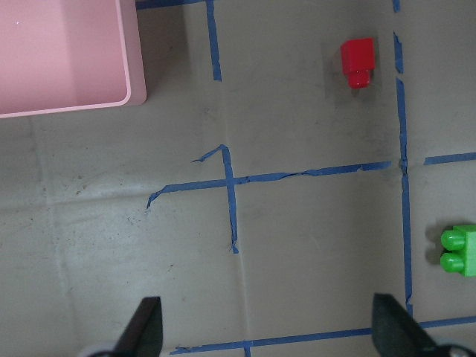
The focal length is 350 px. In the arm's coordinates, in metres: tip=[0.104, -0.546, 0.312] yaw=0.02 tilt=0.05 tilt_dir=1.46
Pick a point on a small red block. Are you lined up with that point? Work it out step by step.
Small red block: pixel (358, 52)
Going straight down, the gripper lands at: (247, 205)
Error right in the picture ≈ 0.136 m
Error up in the picture ≈ 0.189 m
Picture right, in the arm's axes = (cos(yaw), sin(yaw)) = (cos(0.02), sin(0.02)) = (1.000, 0.020)
Picture up, in the arm's axes = (-sin(yaw), cos(yaw)) = (-0.020, 1.000)
Move = error right × picture right + error up × picture up = 0.136 × (1.000, 0.020) + 0.189 × (-0.020, 1.000) = (0.132, 0.192) m
Goal = tip + move = (0.104, -0.546) + (0.132, 0.192) = (0.236, -0.354) m
Distance to move = √(0.132² + 0.192²) = 0.233 m
Lined up (within 0.02 m)? 0.233 ≥ 0.02, so no
